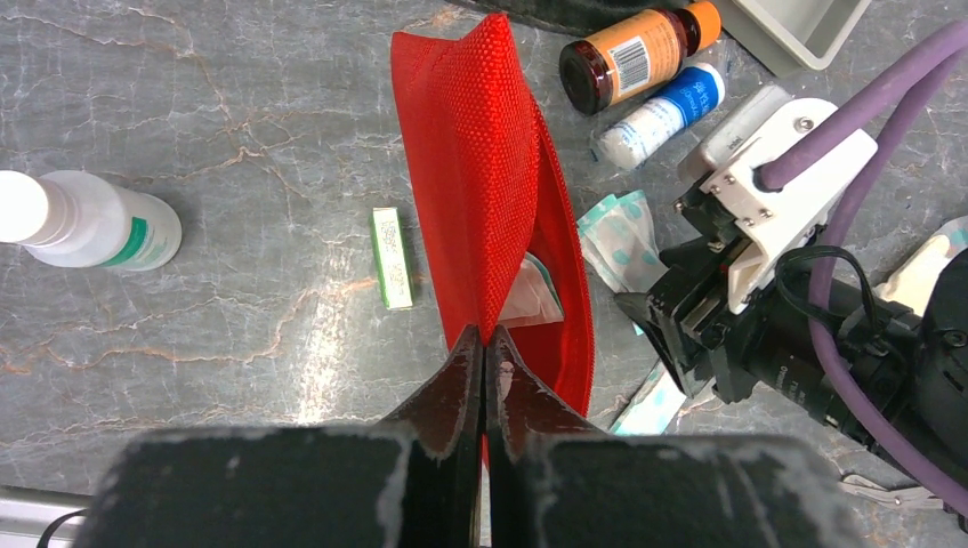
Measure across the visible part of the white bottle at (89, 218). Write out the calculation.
True size ≈ 4.3 cm
Endpoints: (87, 266), (92, 175)
Apparent size = sqrt((92 - 87)^2 + (266 - 175)^2) = 91 px
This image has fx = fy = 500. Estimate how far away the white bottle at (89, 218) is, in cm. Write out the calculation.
Distance = focal length * true size / apparent size = 500 * 4.3 / 91 = 23.6 cm
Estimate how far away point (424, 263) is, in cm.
31.5
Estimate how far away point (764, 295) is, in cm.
21.1
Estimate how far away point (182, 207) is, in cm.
29.4
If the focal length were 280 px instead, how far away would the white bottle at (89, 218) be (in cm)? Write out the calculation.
Distance = focal length * true size / apparent size = 280 * 4.3 / 91 = 13.2 cm
